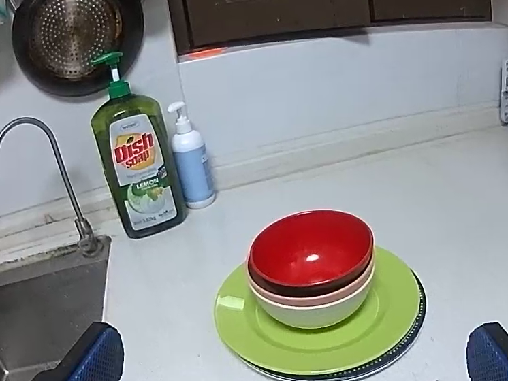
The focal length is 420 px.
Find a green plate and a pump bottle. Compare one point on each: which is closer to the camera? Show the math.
Green plate: pixel (389, 323), depth ≈ 35.4 cm
Pump bottle: pixel (191, 160), depth ≈ 60.2 cm
Compare the depths: 35.4 < 60.2
Closer to the camera: green plate
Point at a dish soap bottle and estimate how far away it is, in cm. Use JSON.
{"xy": [140, 167], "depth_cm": 53.6}
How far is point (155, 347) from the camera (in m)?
0.381
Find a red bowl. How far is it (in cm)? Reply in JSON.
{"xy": [310, 256], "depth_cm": 40.9}
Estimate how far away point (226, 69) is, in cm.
62.7
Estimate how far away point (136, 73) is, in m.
0.582
